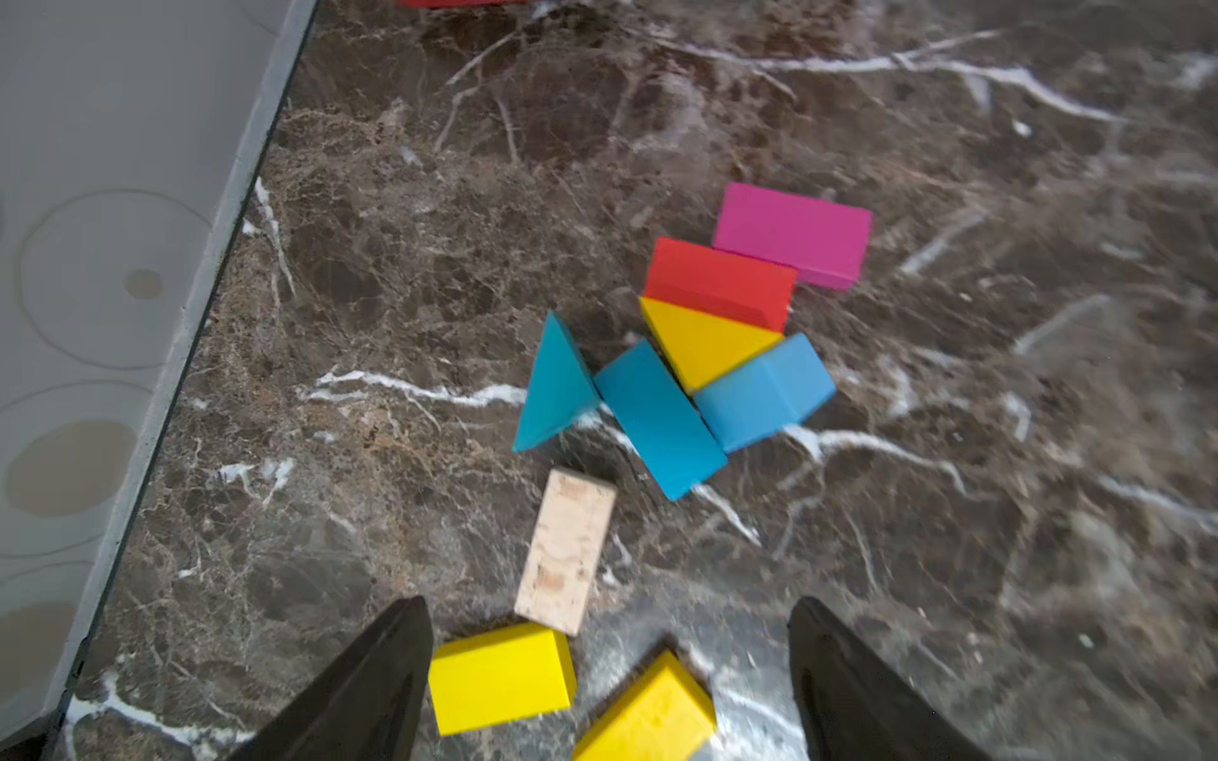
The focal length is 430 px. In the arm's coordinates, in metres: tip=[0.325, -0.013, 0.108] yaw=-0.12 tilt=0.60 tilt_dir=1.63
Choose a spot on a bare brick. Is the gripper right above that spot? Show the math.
Bare brick: at (566, 550)
Where the gripper would land: (631, 527)
Gap right in the image ≈ -0.026 m
Gap up in the image ≈ -0.007 m
Image right, in the arm's axes = (cos(yaw), sin(yaw)) = (cos(-0.12), sin(-0.12)) = (0.993, -0.120)
Image up, in the arm's axes = (-sin(yaw), cos(yaw)) = (0.120, 0.993)
Move = gap right × image right + gap up × image up = -0.026 × (0.993, -0.120) + (-0.007) × (0.120, 0.993) = (-0.027, -0.004) m
New position = tip + move = (0.325, -0.013) + (-0.027, -0.004) = (0.298, -0.017) m
Distance to move = √((-0.027)² + (-0.004)²) = 0.027 m
Lined up (within 0.02 m)? 0.027 ≥ 0.02, so no
